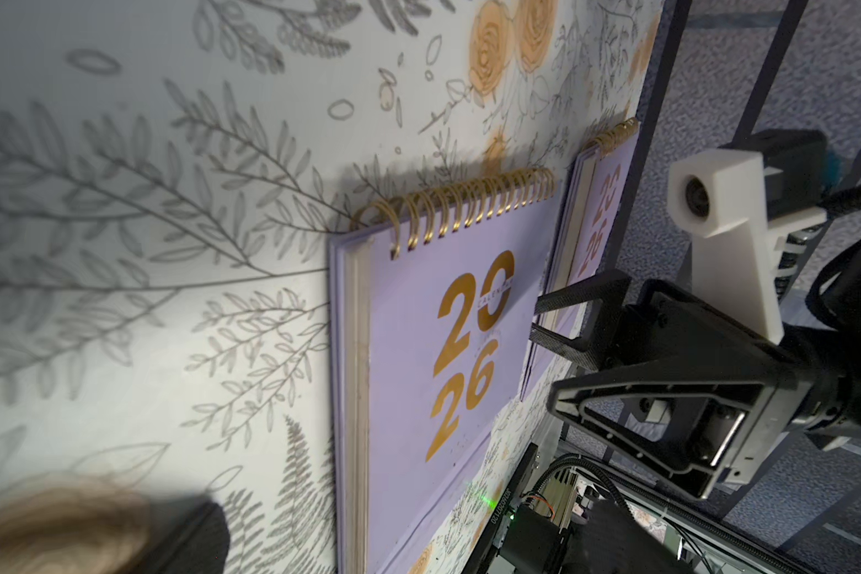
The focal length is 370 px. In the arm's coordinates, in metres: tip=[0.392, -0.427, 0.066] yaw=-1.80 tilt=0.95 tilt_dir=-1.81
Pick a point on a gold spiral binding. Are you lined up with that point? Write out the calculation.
Gold spiral binding: pixel (487, 197)
Spot straight below the gripper: (300, 445)
Gap right in the picture ≈ 0.092 m
Gap up in the picture ≈ 0.056 m
Picture right, in the arm's axes = (cos(yaw), sin(yaw)) = (cos(-1.80), sin(-1.80)) = (-0.227, -0.974)
Picture up, in the arm's axes = (-sin(yaw), cos(yaw)) = (0.974, -0.227)
Move = gap right * picture right + gap up * picture up = 0.092 * (-0.227, -0.974) + 0.056 * (0.974, -0.227) = (0.034, -0.102) m
Target = tip + move = (0.392, -0.427) + (0.034, -0.102) = (0.426, -0.529) m
Distance to move = sqrt(0.034^2 + (-0.102)^2) = 0.108 m
Lined up (within 0.02 m)? 0.108 >= 0.02, so no
